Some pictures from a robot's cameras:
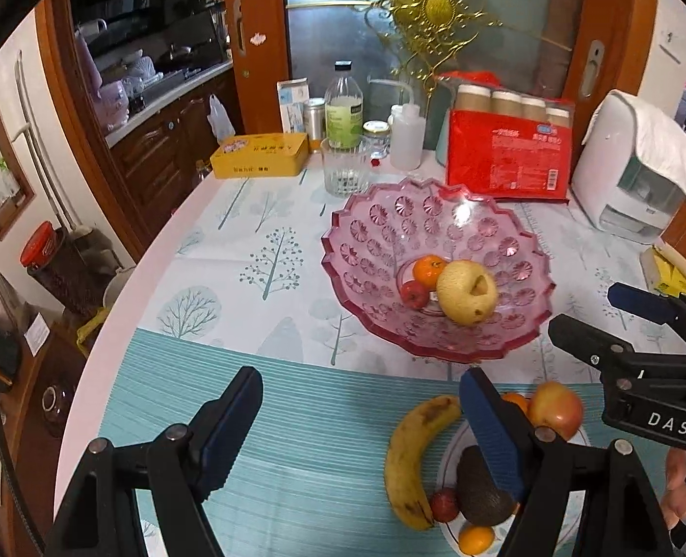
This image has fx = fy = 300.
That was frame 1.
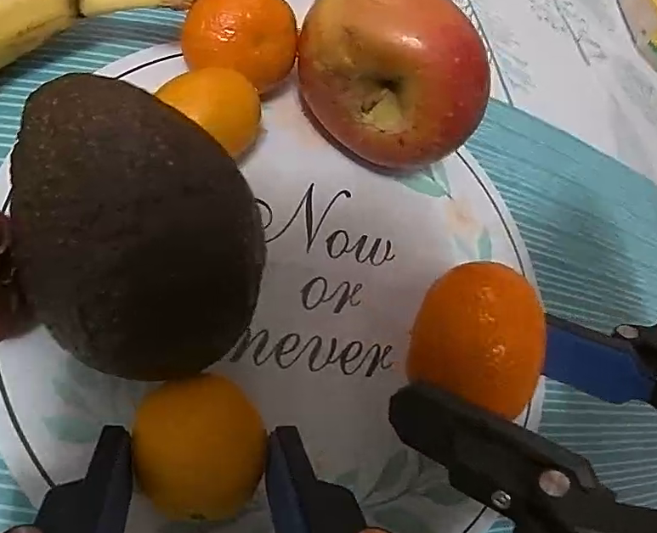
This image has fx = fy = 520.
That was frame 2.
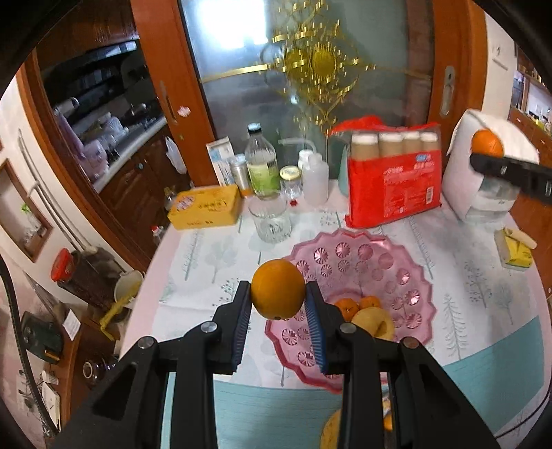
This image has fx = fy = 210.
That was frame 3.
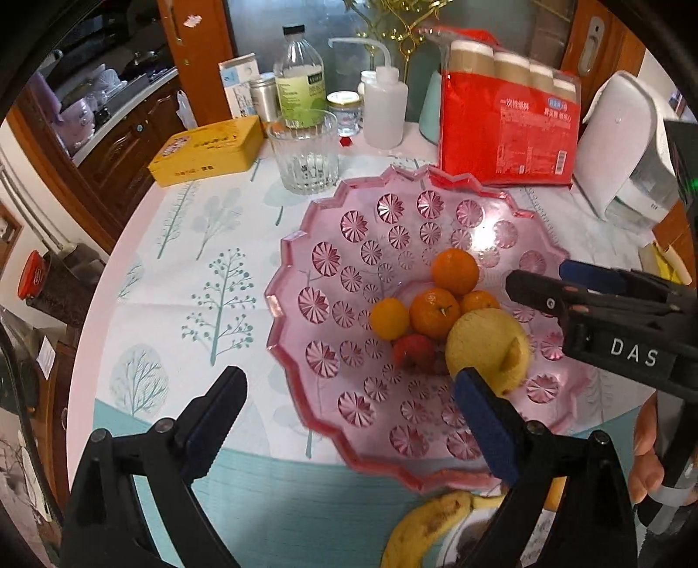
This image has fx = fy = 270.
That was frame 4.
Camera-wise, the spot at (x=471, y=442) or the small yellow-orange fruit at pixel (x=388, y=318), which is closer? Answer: the spot at (x=471, y=442)
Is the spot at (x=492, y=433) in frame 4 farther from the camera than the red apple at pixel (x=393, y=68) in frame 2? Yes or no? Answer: no
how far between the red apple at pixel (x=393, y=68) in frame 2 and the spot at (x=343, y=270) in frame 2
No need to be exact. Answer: 7cm
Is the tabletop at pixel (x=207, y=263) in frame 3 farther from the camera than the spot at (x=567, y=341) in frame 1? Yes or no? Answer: yes
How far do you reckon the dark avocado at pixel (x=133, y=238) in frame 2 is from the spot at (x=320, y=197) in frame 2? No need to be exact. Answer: 9cm
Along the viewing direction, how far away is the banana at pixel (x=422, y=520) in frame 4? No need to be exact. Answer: 14cm
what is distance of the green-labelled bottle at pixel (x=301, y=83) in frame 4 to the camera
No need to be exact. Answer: 28cm
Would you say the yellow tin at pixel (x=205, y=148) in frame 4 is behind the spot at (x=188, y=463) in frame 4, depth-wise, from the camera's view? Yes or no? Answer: yes
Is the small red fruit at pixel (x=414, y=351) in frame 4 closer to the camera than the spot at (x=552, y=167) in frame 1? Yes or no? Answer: yes
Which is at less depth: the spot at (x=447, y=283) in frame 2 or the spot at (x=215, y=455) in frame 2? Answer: the spot at (x=215, y=455) in frame 2
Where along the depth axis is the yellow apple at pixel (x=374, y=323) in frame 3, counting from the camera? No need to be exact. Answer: 25cm
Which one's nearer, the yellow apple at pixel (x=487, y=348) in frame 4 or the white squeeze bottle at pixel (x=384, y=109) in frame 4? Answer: the yellow apple
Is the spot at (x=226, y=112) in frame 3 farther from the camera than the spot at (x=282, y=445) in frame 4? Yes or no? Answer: yes
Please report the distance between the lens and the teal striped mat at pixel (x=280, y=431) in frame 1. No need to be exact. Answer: 27cm
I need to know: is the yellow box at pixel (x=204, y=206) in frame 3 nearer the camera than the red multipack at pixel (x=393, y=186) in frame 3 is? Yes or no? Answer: no
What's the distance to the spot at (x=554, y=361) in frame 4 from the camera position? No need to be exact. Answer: 18cm
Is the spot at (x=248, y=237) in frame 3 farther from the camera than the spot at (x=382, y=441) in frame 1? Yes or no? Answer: yes
